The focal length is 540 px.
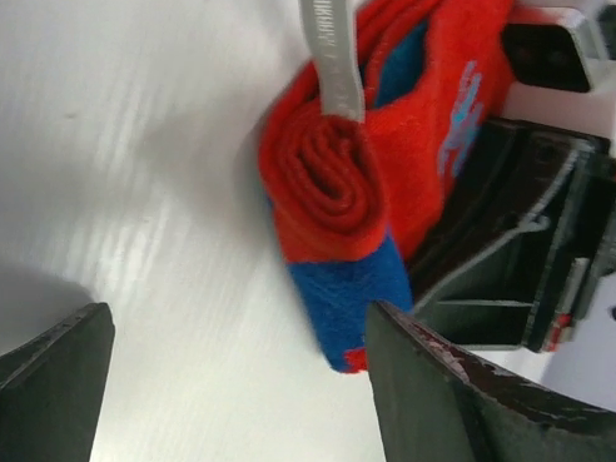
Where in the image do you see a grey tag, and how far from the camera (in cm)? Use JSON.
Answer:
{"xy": [331, 41], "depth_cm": 15.1}

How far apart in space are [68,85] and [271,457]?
19.6cm

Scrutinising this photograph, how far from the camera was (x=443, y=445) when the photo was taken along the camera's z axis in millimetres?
91

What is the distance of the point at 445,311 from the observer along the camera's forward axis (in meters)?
0.25

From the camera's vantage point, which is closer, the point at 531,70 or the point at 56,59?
the point at 56,59

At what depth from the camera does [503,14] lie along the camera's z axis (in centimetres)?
24.8

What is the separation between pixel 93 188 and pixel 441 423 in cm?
9.4

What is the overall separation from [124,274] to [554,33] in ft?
0.68

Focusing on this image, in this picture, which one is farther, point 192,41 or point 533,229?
point 533,229

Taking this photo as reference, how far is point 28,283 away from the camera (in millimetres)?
123

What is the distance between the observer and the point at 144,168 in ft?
0.46

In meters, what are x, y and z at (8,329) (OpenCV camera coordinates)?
(-0.073, 0.024, 0.123)

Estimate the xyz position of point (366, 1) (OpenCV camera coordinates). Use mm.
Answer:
(19, -78, 190)

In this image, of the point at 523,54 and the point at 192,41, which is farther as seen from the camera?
the point at 523,54

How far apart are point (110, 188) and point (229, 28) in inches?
2.14

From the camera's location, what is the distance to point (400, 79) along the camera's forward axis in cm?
20.0

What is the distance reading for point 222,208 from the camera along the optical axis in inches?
6.61

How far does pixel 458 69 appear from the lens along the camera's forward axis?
0.744 ft
